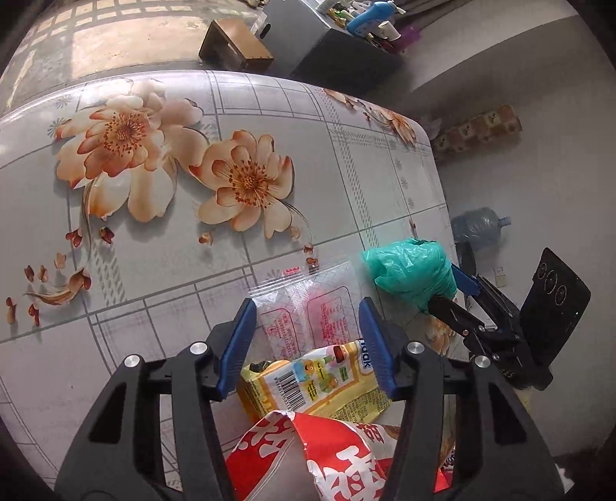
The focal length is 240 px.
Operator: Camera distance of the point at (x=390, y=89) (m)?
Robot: 1.006
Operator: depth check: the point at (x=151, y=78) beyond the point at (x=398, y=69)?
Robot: no
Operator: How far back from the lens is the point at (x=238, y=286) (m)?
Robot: 0.129
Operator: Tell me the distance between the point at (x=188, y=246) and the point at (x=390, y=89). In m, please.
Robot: 1.304
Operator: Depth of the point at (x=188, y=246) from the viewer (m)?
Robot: 0.116
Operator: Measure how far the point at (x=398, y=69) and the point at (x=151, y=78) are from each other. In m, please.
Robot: 1.258
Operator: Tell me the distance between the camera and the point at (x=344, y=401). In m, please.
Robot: 0.130
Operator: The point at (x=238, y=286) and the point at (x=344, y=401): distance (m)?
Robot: 0.101
